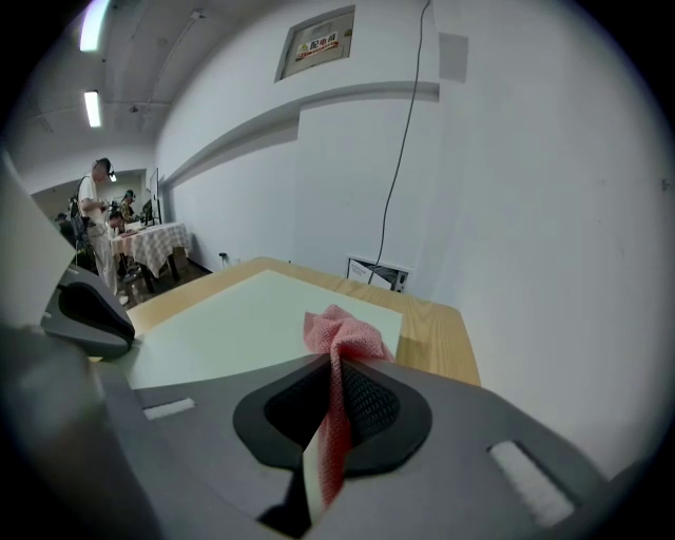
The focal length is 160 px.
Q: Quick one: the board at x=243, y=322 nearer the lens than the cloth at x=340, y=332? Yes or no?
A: no
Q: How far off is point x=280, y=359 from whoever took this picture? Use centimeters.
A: 12.7
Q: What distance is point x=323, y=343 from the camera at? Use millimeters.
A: 118
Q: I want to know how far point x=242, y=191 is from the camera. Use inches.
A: 43.9
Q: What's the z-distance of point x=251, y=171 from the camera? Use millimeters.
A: 1008
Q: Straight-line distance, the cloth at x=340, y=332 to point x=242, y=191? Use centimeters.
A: 146.1
